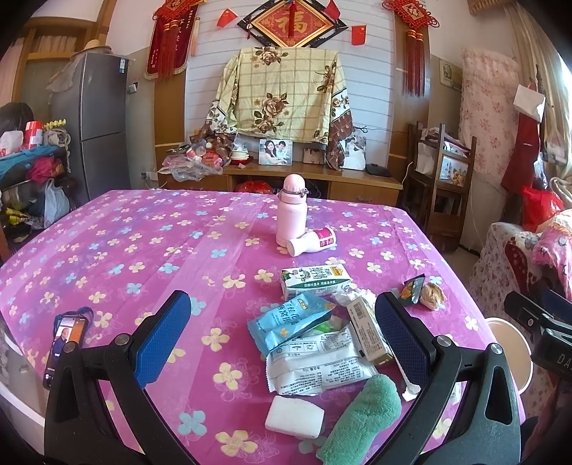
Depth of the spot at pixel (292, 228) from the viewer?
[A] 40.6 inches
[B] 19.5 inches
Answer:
[B]
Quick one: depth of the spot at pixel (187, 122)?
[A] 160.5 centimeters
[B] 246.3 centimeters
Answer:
[A]
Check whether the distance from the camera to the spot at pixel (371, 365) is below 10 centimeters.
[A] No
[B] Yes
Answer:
[A]
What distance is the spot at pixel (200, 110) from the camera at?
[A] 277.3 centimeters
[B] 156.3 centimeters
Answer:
[B]
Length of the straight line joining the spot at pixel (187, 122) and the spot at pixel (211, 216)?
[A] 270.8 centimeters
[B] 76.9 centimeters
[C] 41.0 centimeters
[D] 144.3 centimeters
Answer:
[D]
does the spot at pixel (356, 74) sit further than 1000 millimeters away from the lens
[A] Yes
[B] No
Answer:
[A]
